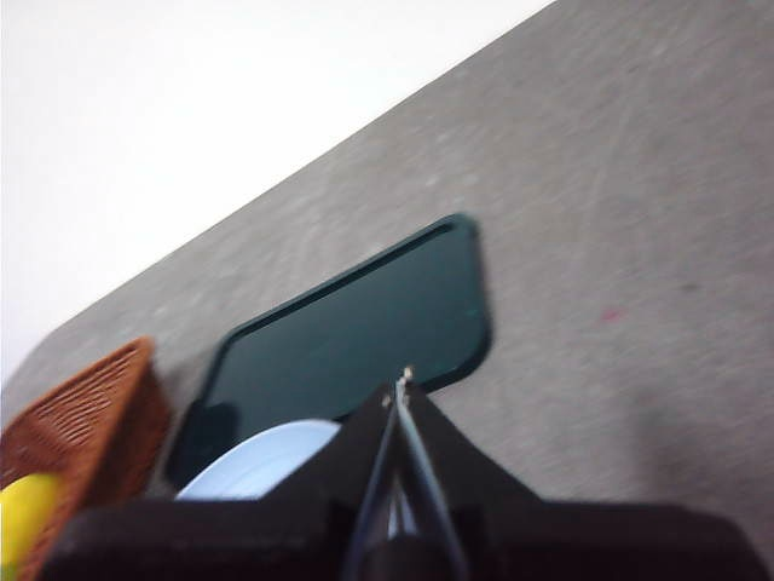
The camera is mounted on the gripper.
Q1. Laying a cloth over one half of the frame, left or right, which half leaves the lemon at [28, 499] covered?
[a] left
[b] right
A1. a

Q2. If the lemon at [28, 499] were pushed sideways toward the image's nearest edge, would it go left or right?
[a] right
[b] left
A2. b

